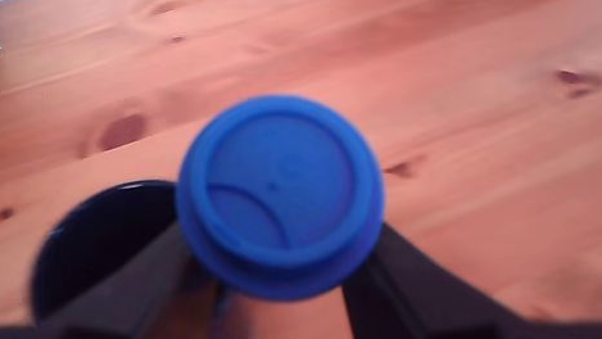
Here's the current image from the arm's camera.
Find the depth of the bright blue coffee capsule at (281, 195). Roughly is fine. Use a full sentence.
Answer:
The estimated depth of the bright blue coffee capsule at (281, 195) from the camera is 10 centimeters.
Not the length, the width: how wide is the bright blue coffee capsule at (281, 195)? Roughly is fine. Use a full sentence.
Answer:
In reality, the bright blue coffee capsule at (281, 195) is 3 centimeters wide.
